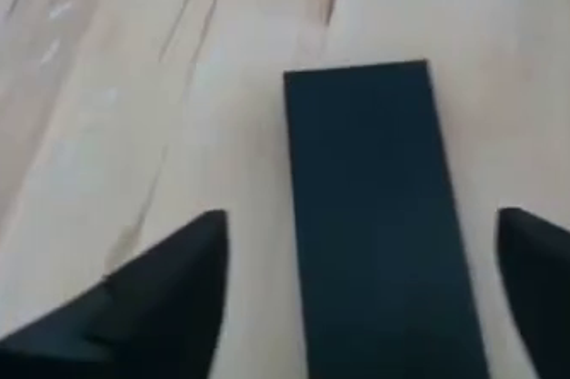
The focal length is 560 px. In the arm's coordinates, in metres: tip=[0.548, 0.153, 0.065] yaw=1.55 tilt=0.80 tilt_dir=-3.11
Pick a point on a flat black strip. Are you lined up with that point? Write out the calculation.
Flat black strip: pixel (364, 236)
Spot straight below the gripper: (367, 291)
Offset right in the image ~ 0.000 m
Offset up in the image ~ 0.016 m
Image right, in the arm's axes = (cos(yaw), sin(yaw)) = (cos(1.55), sin(1.55)) = (0.021, 1.000)
Image up, in the arm's axes = (-sin(yaw), cos(yaw)) = (-1.000, 0.021)
Move = offset right * image right + offset up * image up = 0.000 * (0.021, 1.000) + 0.016 * (-1.000, 0.021) = (-0.016, 0.000) m
New position = tip + move = (0.548, 0.153) + (-0.016, 0.000) = (0.532, 0.153) m
Distance to move = sqrt((-0.016)**2 + 0.000**2) = 0.016 m
Lined up (within 0.02 m)? 0.016 < 0.02, so yes
